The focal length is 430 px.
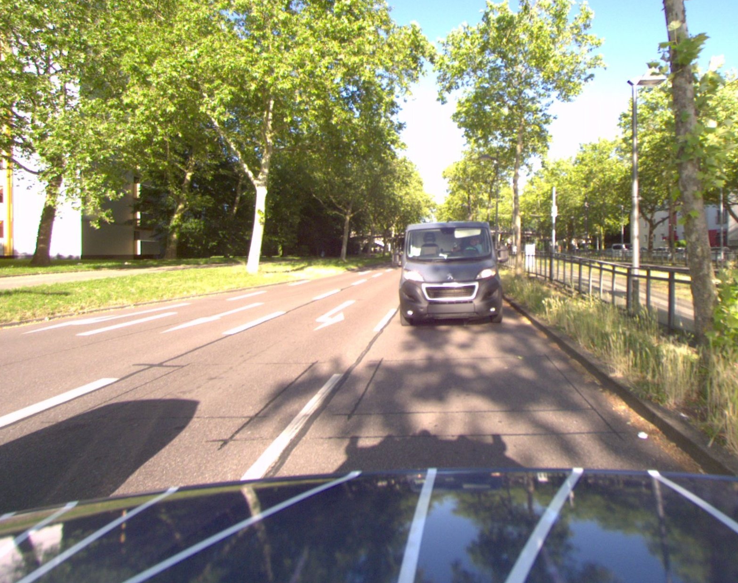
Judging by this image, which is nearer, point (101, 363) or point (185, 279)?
point (101, 363)

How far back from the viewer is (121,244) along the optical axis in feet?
143

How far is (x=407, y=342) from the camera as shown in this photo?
312 inches

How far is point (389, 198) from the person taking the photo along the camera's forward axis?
5236cm

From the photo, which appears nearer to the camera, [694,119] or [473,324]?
[694,119]

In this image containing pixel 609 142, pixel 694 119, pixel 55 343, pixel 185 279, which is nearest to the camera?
pixel 694 119

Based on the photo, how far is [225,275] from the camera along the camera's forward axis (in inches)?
867

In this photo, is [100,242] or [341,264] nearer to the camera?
[341,264]

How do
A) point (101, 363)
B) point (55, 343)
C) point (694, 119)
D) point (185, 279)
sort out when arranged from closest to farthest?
point (694, 119) < point (101, 363) < point (55, 343) < point (185, 279)

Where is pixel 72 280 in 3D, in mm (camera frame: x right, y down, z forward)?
(-11139, -529, 18453)

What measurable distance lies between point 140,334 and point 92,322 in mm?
2613

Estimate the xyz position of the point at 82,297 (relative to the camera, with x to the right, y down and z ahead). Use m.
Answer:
(-8.50, 0.10, 14.60)

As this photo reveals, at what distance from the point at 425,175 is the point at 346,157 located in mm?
40734

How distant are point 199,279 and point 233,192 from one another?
24.3 meters

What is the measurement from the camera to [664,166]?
26236 millimetres

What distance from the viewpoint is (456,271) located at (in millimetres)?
8301

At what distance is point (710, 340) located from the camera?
372 cm

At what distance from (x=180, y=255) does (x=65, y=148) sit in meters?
21.5

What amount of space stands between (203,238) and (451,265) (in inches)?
1301

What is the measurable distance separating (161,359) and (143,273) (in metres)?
16.0

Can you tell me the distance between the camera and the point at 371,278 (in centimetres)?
2513

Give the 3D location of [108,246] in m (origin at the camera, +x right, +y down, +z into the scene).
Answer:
(-22.50, -4.15, 41.75)

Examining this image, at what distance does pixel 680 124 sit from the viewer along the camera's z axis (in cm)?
370
